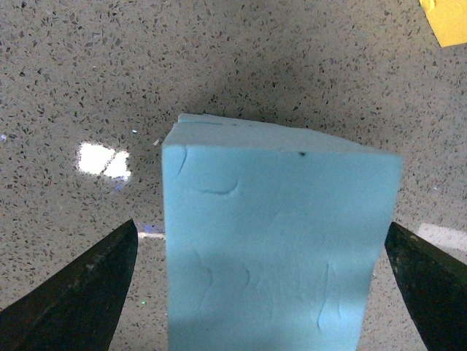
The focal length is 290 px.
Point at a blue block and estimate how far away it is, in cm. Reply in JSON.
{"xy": [279, 211], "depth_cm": 7.4}
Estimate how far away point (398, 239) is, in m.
0.093
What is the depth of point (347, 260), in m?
0.081
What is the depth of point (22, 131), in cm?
15.9
